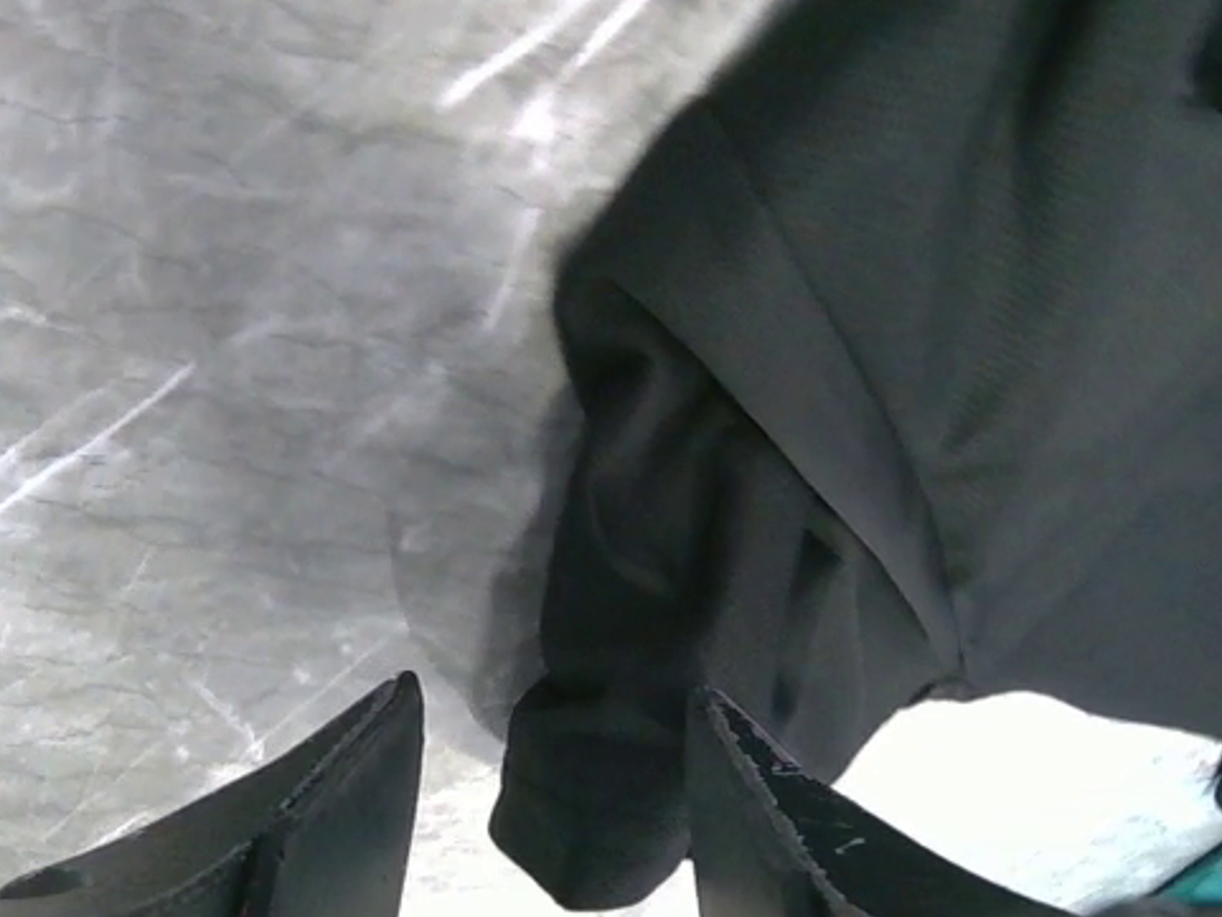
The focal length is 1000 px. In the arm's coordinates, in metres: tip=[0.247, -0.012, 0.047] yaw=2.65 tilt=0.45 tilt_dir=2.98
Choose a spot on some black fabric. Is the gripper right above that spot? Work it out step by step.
Black fabric: at (997, 288)
Where the gripper would land: (463, 544)
Gap right in the image ≈ 0.077 m
Gap up in the image ≈ 0.048 m
Image right, in the arm's axes = (cos(yaw), sin(yaw)) = (cos(2.65), sin(2.65)) = (-0.882, 0.472)
Image up, in the arm's axes = (-sin(yaw), cos(yaw)) = (-0.472, -0.882)
Move = gap right × image right + gap up × image up = 0.077 × (-0.882, 0.472) + 0.048 × (-0.472, -0.882) = (-0.091, -0.006) m
Goal = tip + move = (0.247, -0.012) + (-0.091, -0.006) = (0.156, -0.018) m
Length of the move = √((-0.091)² + (-0.006)²) = 0.091 m
Lined up (within 0.02 m)? 0.091 ≥ 0.02, so no
